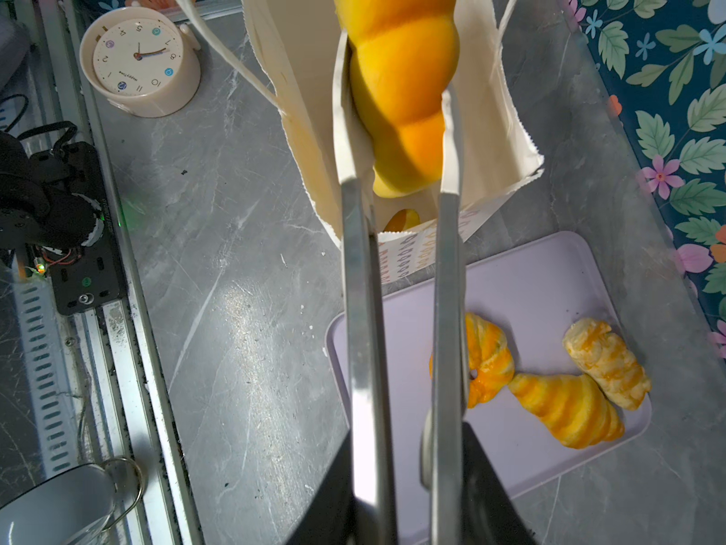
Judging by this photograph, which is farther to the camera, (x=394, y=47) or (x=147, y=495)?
(x=147, y=495)

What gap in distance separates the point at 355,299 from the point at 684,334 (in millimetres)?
555

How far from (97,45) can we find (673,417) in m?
0.895

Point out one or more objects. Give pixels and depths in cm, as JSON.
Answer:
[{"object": "braided pastry", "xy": [606, 364], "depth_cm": 33.8}, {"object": "croissant", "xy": [565, 410], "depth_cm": 33.6}]

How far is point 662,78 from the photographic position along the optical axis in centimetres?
35.8

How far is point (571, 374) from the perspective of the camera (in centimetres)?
37.9

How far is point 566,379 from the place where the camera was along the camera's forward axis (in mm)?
356

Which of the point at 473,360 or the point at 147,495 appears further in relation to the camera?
the point at 147,495

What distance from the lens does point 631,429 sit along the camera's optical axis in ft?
1.196

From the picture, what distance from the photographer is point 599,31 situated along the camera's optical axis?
42.6 cm

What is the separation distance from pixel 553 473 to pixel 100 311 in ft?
1.967

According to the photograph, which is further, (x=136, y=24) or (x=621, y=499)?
(x=136, y=24)

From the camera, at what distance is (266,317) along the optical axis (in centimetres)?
42.0

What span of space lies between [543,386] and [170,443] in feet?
1.491

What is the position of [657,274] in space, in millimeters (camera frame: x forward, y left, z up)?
(388, -430, -4)

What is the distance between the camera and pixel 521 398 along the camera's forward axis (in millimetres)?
365

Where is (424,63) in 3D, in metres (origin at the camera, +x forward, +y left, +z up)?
(0.113, -0.024, 0.075)

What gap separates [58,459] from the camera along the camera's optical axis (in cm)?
40.9
